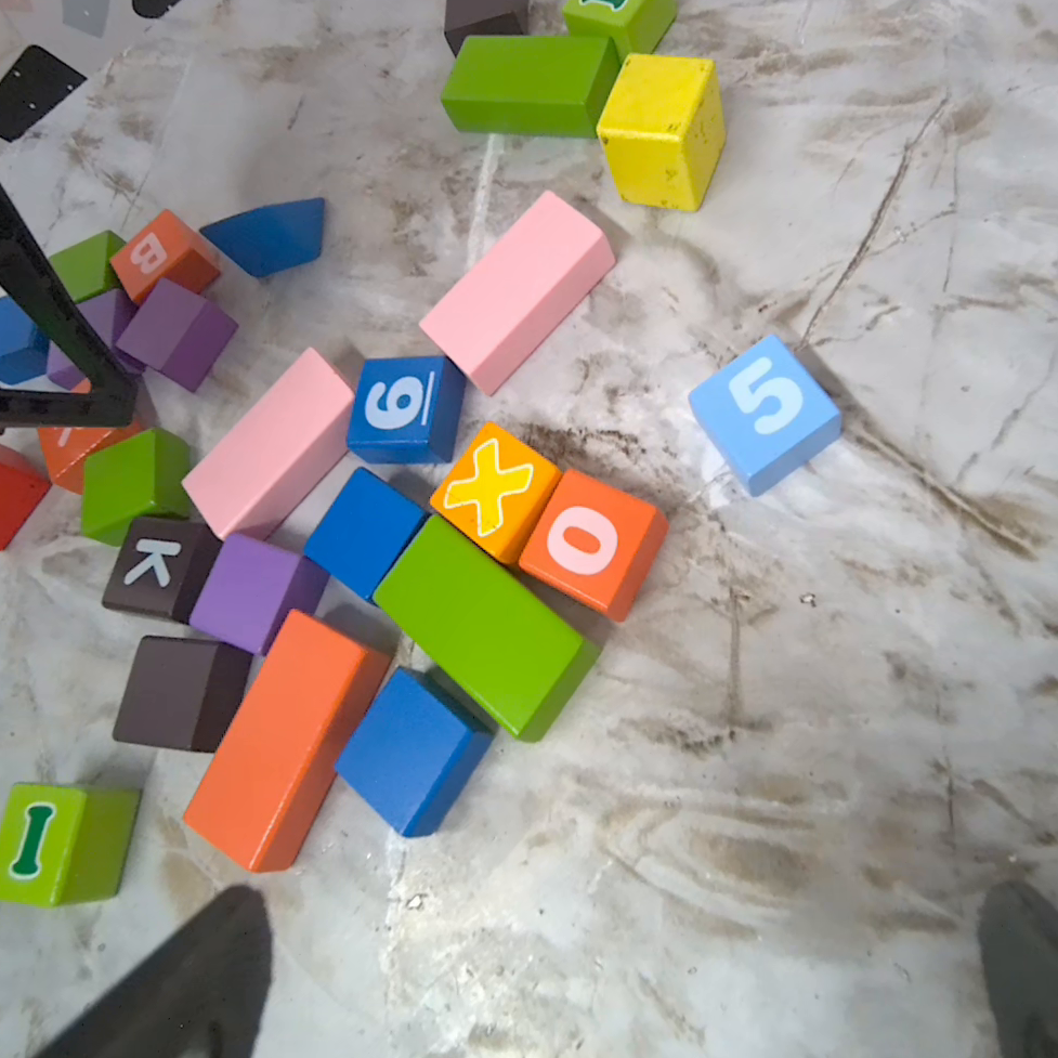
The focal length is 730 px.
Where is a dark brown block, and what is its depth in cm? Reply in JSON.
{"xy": [183, 694], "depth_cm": 21.1}
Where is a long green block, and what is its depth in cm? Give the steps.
Position in the image: (486, 631)
Edges: (399, 558), (566, 701)
Apparent size = sqrt((566 - 399)^2 + (701 - 558)^2) = 220 px
Actual size ≈ 6.1 cm
Depth = focal length * actual size / apparent size = 730 * 6.1 / 220 = 20.2 cm
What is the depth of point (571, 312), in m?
0.238
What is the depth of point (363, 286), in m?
0.266
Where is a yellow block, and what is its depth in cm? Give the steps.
Position in the image: (660, 121)
Edges: (598, 124), (724, 138)
Apparent size = sqrt((724 - 598)^2 + (138 - 124)^2) = 127 px
Actual size ≈ 4.1 cm
Depth = focal length * actual size / apparent size = 730 * 4.1 / 127 = 23.6 cm
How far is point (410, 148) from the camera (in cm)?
28.3
